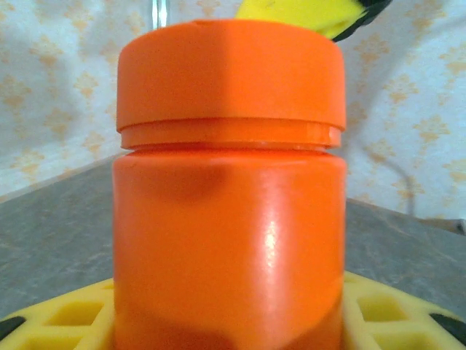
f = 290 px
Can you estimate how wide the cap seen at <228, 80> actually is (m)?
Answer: 0.021
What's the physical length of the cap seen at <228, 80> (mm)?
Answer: 49
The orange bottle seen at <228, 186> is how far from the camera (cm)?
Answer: 5.0
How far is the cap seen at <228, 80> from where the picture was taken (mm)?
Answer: 50
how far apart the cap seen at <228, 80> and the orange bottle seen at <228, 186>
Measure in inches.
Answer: 0.7
